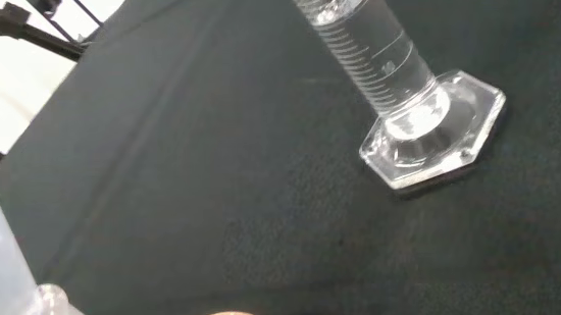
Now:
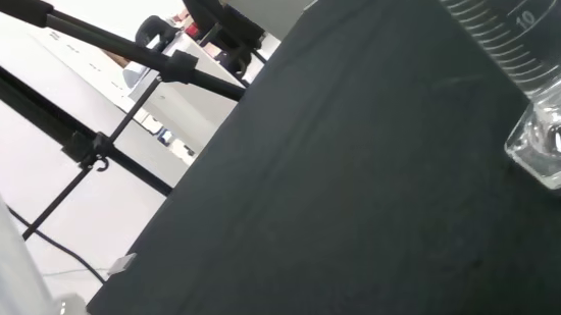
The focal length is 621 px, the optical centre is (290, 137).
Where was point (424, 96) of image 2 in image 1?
[285, 92]
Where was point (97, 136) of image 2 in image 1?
out of view
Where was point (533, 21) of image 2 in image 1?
[394, 69]
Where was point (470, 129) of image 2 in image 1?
[328, 129]
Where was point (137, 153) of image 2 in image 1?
out of view
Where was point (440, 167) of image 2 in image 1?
[304, 160]
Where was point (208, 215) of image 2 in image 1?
[62, 184]
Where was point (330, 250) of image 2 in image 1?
[208, 226]
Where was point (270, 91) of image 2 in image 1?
[115, 59]
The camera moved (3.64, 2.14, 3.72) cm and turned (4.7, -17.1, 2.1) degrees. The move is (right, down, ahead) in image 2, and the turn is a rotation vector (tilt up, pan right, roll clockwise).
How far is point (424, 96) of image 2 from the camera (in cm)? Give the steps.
Same point in image 1: (285, 92)
Lens distortion: small
Without the rotation = (285, 92) rotated by (-4.7, 17.1, -2.1) degrees = (475, 139)
Disparity in x = 475 − 424 = 51 px
Pixels from centre = 475 − 290 = 185 px
Depth = (focal length × move right − pixels from centre × move ahead) ÷ disparity = (621 × 3.64 − 185 × 3.72) ÷ 51 = (2260.44 − 688.2) ÷ 51 = 1572.24 ÷ 51 = 30.8 cm
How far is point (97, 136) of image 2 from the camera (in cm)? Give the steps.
Same point in image 1: out of view, so can't triangulate
Depth by eye ≈ 85.3 cm
